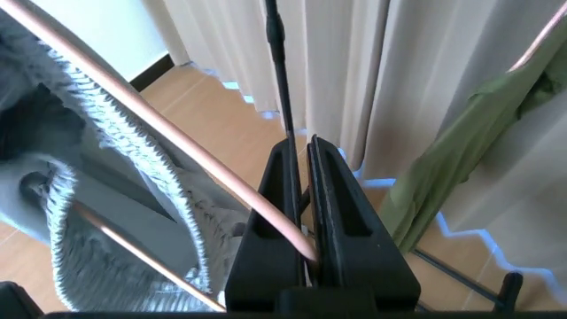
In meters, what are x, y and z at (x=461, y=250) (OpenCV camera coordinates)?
(0.626, 0.316, 1.003)

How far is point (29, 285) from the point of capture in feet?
4.024

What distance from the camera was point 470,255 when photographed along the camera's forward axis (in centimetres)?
99.1

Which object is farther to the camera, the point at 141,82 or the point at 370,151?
the point at 141,82

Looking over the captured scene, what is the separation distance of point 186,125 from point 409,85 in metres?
1.099

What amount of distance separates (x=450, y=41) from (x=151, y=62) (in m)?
1.678

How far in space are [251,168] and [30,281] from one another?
42.53 inches

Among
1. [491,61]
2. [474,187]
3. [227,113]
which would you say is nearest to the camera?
[491,61]

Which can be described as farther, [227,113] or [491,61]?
[227,113]

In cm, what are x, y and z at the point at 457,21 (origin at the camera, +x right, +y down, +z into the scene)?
(29.7, -23.5, 48.4)

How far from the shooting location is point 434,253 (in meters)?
1.012

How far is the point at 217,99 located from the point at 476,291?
132.8 centimetres

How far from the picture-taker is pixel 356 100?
2.669 feet

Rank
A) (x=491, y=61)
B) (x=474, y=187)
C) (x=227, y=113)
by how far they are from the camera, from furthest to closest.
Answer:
1. (x=227, y=113)
2. (x=474, y=187)
3. (x=491, y=61)

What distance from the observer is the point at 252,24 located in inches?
35.53

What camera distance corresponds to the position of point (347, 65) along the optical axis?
0.710 m

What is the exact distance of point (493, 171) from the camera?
723mm

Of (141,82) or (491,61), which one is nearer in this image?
(491,61)

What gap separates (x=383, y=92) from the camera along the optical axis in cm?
69.2

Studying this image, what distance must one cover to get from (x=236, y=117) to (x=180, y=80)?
1.526 ft

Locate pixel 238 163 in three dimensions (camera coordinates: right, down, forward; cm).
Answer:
(-19.3, 1.4, 127.5)

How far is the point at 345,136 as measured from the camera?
990 millimetres

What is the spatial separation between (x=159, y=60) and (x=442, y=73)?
159.2 cm
